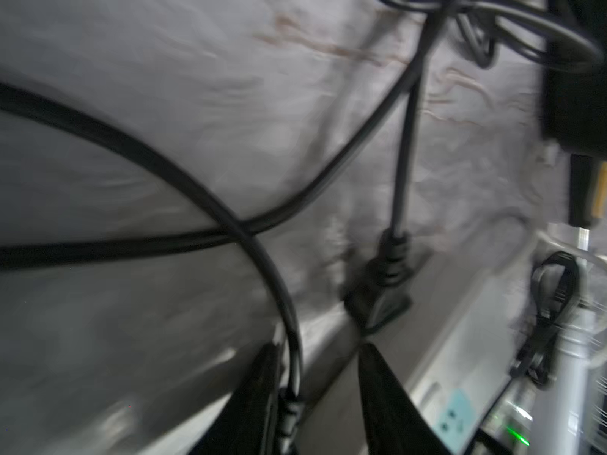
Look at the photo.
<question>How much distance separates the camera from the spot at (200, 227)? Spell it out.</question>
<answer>Three inches</answer>
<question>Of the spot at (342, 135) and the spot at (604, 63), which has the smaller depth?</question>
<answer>The spot at (342, 135)</answer>
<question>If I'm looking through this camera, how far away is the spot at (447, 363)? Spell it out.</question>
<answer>Four inches</answer>
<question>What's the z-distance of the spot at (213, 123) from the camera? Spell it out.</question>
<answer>Three inches</answer>
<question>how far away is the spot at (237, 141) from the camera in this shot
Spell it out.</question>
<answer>Three inches</answer>
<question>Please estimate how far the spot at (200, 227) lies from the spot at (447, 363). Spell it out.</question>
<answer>Four inches</answer>
